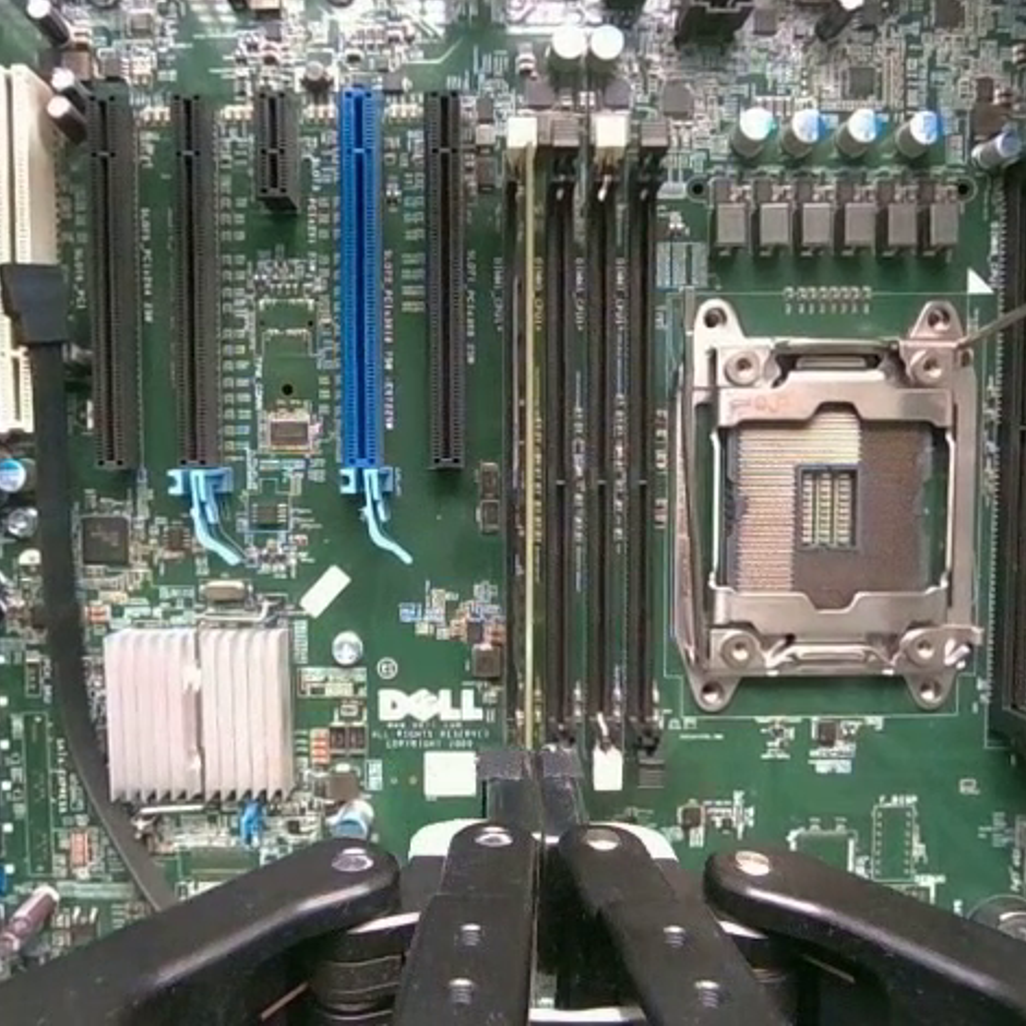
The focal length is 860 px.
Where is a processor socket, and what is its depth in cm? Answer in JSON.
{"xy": [824, 500], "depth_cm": 21.4}
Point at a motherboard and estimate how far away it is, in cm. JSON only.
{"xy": [542, 391], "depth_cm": 21.3}
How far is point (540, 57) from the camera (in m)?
0.211
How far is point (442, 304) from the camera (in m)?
0.210
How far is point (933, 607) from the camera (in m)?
0.212
